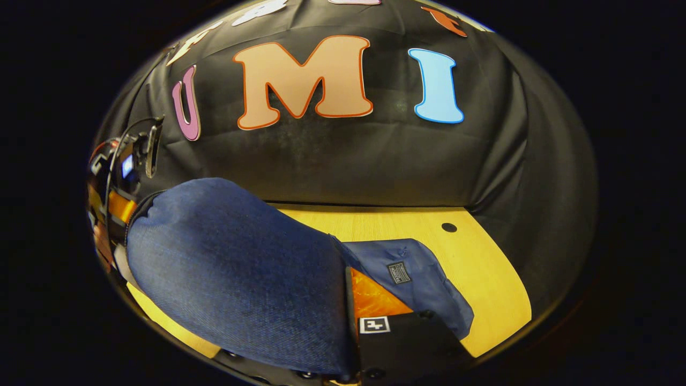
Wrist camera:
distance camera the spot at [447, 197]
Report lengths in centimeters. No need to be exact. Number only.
52
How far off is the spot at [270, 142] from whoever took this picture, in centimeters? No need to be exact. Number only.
42
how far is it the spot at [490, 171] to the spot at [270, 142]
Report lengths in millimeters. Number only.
750
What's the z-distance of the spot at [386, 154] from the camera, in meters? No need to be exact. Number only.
0.45
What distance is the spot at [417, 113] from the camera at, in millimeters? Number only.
381
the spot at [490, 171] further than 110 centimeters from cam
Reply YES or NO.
NO
